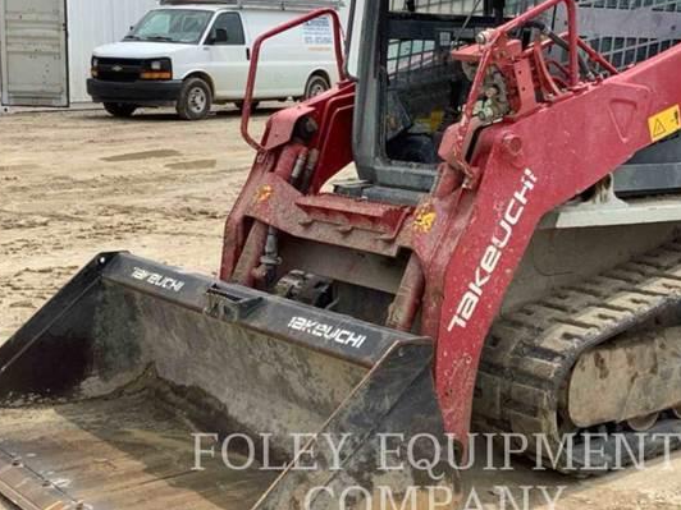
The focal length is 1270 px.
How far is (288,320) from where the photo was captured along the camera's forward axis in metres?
4.53

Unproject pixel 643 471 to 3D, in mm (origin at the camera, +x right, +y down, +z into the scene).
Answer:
(1190, 851, 4955)

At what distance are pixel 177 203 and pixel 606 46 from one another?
294 inches

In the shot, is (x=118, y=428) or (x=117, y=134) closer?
(x=118, y=428)

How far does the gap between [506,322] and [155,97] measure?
15.9 m

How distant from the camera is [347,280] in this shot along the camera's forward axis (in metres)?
5.20

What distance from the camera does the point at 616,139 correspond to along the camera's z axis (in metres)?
4.81

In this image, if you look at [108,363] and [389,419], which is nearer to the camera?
[389,419]

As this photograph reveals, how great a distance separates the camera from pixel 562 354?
4.52 meters

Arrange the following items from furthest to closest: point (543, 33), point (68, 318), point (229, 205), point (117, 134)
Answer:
point (117, 134)
point (229, 205)
point (68, 318)
point (543, 33)

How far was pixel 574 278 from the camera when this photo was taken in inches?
205

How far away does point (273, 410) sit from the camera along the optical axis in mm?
4822

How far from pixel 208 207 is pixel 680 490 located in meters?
7.74

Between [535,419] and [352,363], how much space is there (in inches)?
30.7

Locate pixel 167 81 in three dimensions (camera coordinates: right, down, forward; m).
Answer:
(-2.72, -2.74, 20.09)

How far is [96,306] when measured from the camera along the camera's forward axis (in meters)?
5.66

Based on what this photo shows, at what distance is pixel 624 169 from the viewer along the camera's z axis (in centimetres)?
519

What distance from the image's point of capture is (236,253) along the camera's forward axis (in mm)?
5673

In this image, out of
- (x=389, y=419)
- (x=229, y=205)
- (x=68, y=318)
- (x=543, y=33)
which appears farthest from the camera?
(x=229, y=205)

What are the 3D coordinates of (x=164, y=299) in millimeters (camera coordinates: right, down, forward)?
(-718, 182, 5249)

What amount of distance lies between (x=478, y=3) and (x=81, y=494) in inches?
114

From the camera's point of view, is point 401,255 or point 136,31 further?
point 136,31

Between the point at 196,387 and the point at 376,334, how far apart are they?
135 cm
